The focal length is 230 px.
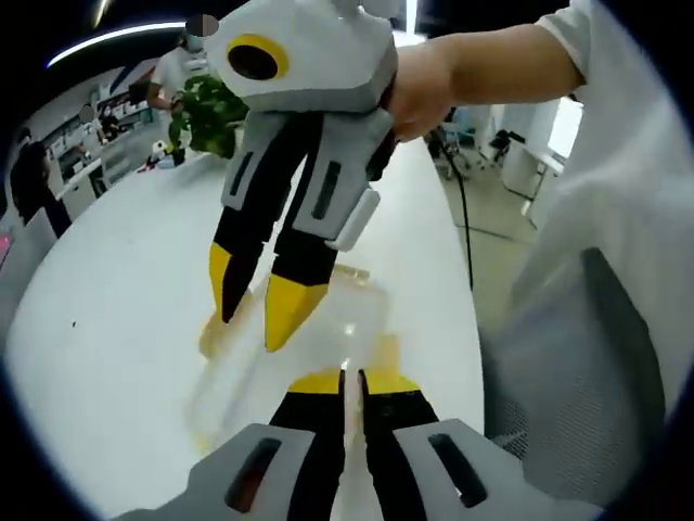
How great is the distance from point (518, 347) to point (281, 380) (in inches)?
10.01

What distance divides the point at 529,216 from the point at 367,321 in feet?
10.00

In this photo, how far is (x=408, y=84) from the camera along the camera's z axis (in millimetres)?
102

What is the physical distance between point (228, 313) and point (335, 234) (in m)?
0.10

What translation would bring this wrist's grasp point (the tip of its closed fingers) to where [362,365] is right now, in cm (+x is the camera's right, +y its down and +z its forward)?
(1.2, 5.1, 8.5)

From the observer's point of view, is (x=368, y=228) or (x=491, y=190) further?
(x=491, y=190)

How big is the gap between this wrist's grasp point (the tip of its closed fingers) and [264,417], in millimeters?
123

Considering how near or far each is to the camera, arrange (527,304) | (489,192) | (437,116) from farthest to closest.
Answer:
1. (489,192)
2. (527,304)
3. (437,116)

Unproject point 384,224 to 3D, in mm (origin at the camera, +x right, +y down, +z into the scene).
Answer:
(53, -62, 384)

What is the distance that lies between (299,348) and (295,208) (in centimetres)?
16.0

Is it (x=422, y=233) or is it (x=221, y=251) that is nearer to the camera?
(x=221, y=251)

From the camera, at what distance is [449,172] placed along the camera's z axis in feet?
8.51

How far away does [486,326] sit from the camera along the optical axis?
24.6 centimetres

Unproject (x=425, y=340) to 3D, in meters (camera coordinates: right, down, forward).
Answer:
(0.080, 0.086, 0.233)

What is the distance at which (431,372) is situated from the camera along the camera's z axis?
0.21 m

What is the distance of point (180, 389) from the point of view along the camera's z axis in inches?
6.20

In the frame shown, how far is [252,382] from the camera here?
0.599ft

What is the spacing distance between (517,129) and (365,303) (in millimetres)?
3861

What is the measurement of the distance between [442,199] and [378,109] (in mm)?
444

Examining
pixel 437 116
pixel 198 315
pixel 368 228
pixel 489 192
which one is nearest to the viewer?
pixel 437 116

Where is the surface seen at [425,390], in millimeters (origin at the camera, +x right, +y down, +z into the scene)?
(71, 126, 192)

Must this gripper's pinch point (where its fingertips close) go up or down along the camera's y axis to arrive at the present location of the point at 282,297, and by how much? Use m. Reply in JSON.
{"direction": "up", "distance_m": 0.032}

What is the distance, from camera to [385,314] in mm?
255

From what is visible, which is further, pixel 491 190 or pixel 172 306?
pixel 491 190

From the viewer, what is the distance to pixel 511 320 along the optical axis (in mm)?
213

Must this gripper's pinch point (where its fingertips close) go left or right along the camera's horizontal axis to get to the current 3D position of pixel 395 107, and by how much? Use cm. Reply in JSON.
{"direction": "right", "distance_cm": 2.6}

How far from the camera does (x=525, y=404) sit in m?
0.16
